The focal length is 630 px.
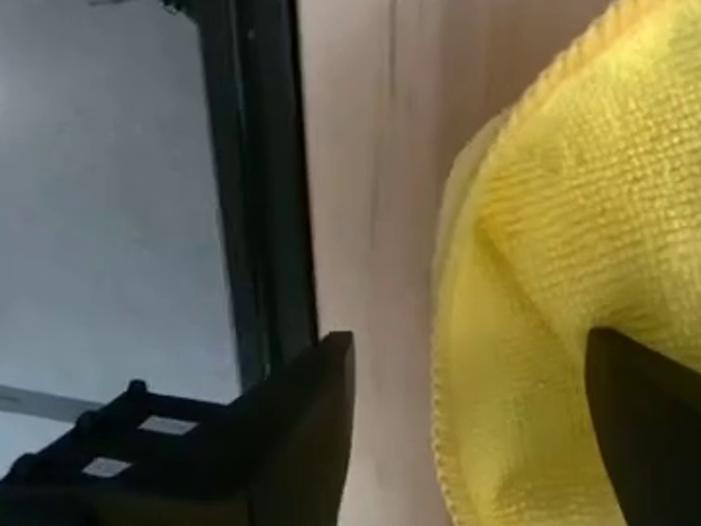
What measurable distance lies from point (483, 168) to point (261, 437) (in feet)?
0.184

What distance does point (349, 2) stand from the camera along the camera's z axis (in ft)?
0.367

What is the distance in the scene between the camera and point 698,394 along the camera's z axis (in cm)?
7.4

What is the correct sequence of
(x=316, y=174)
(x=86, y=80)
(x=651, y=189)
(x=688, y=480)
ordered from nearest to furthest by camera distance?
(x=688, y=480), (x=651, y=189), (x=316, y=174), (x=86, y=80)

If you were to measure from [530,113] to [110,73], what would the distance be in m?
1.000

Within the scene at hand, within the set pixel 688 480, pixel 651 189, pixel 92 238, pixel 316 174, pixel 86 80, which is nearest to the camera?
pixel 688 480

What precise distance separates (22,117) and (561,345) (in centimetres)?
115.1

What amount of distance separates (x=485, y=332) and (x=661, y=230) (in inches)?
1.34

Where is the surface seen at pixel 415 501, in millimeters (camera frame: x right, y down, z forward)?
(15, 53, 141)

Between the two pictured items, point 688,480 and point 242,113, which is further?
point 242,113

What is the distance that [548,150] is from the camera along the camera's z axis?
0.325 ft

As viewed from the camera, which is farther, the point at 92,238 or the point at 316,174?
the point at 92,238

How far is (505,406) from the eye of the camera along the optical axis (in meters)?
0.113

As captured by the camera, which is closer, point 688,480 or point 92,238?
point 688,480

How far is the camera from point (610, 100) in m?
0.094

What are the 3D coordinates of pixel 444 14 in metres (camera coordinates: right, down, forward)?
(0.016, -0.043, 0.106)

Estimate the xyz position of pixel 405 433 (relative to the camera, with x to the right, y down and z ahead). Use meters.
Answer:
(0.012, 0.037, 0.136)

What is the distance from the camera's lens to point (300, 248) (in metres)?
0.131

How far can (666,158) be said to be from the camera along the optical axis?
9.3 cm

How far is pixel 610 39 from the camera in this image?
0.290 feet

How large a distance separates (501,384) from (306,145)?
59 millimetres

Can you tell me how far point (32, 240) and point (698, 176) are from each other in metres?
1.240

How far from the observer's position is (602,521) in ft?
0.369
